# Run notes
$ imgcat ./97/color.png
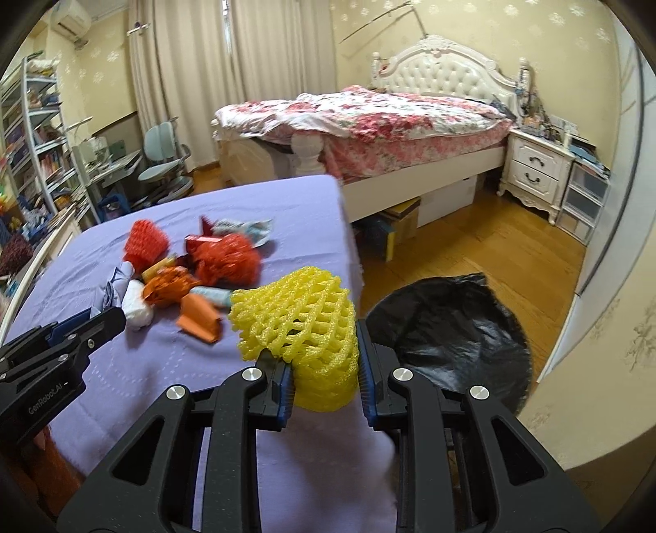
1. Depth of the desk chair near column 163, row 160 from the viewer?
Approximately 1.99 m.
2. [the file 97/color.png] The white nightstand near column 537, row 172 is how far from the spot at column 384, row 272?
Approximately 1.37 m.
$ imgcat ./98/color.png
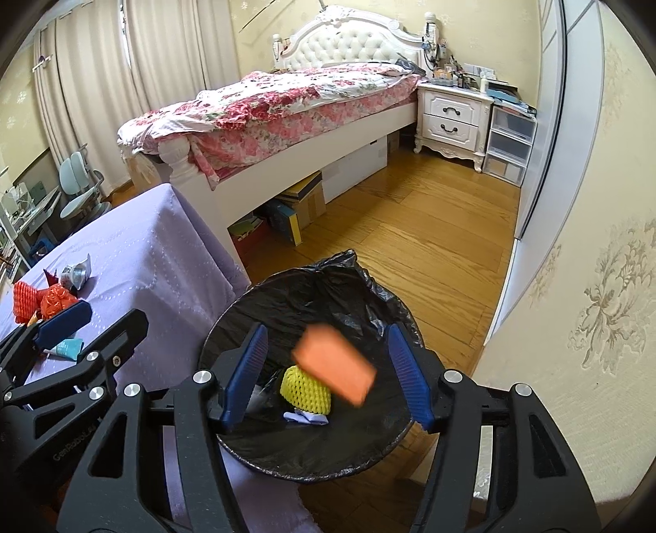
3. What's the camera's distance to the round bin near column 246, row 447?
Approximately 0.21 m.
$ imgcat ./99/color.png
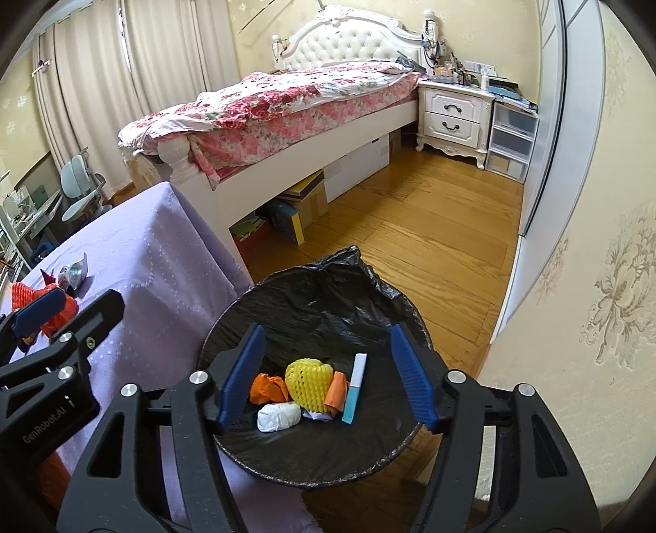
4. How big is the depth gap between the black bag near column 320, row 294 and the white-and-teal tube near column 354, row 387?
Approximately 0.06 m.
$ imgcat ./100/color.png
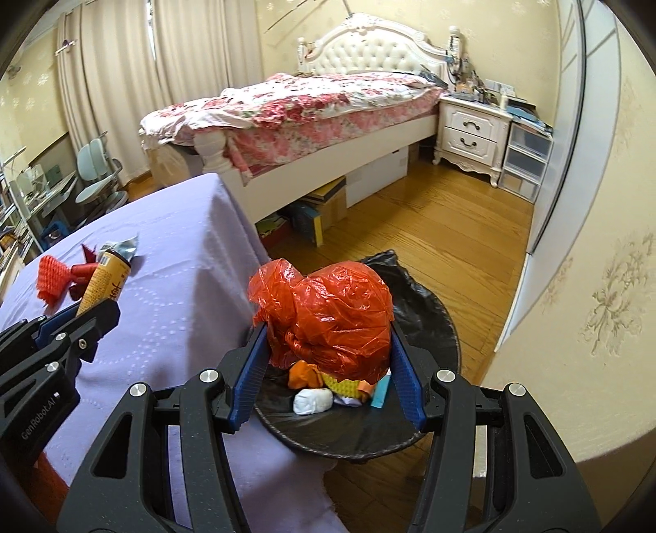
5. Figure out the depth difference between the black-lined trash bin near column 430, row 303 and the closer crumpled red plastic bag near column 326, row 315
Approximately 0.23 m.
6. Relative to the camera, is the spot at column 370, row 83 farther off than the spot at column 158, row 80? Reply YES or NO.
NO.
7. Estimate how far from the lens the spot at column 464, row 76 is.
Approximately 1.36 m.
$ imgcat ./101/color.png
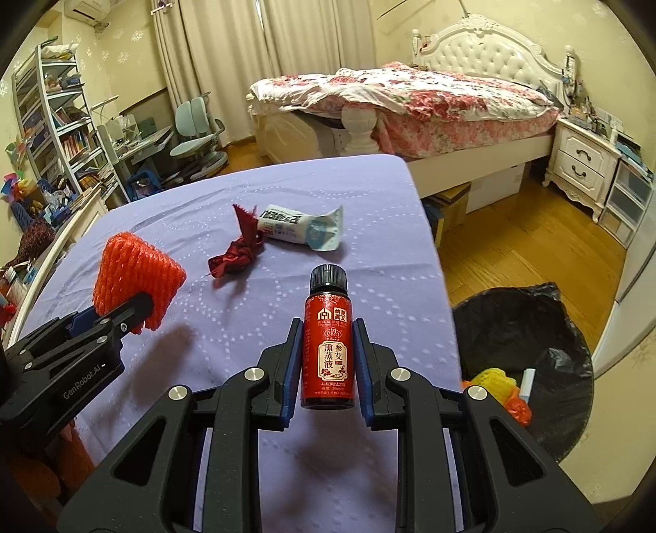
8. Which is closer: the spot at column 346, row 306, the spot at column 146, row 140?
The spot at column 346, row 306.
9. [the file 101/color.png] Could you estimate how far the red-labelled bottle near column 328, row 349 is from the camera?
Approximately 0.10 m.
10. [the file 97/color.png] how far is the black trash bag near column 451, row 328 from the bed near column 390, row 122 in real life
Approximately 0.73 m.
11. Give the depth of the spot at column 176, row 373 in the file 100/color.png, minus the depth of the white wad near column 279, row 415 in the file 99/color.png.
-0.13 m.
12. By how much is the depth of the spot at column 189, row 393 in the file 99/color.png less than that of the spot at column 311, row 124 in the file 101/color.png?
0.77 m.
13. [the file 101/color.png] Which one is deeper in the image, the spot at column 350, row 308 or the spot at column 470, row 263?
The spot at column 470, row 263.
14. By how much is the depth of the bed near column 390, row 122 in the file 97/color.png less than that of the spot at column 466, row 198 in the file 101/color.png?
0.21 m.
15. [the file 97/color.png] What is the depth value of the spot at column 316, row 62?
Approximately 2.45 m.
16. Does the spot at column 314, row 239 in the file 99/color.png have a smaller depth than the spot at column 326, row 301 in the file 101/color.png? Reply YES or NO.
NO.
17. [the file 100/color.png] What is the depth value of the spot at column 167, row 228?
Approximately 0.27 m.
